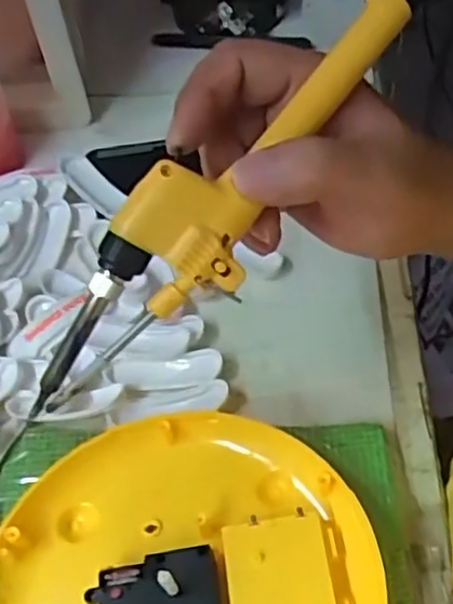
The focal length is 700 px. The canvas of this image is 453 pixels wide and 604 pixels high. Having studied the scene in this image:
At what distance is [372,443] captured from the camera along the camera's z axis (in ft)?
1.215

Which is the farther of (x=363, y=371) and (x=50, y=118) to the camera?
(x=50, y=118)

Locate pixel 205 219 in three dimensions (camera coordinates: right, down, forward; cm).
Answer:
(-0.7, -3.0, 27.2)

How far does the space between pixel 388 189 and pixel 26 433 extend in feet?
0.816

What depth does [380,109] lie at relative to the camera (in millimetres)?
290

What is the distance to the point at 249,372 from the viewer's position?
0.432 meters

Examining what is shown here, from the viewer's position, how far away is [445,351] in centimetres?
102.0

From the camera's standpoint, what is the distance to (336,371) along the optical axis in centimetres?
42.8

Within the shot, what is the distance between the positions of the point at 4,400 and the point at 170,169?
218mm

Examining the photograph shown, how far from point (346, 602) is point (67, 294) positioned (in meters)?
0.269

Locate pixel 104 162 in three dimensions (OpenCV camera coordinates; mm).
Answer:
(-88, -101, 543)

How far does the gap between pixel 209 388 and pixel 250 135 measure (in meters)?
0.169

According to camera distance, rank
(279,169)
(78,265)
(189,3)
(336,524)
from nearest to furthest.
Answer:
(279,169) < (336,524) < (78,265) < (189,3)

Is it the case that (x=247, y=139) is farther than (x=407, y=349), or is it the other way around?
(x=407, y=349)

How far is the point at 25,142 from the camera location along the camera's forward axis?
1.962 feet

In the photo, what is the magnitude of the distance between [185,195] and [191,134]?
0.084ft

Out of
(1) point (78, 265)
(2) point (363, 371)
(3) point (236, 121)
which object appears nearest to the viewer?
(3) point (236, 121)

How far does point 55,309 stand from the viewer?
456 mm

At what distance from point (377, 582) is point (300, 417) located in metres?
0.115

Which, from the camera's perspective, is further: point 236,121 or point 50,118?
point 50,118

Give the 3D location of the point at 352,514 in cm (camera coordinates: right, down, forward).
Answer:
(6.2, 10.4, 32.7)

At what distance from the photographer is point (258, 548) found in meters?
0.320

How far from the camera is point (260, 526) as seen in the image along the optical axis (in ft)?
1.078
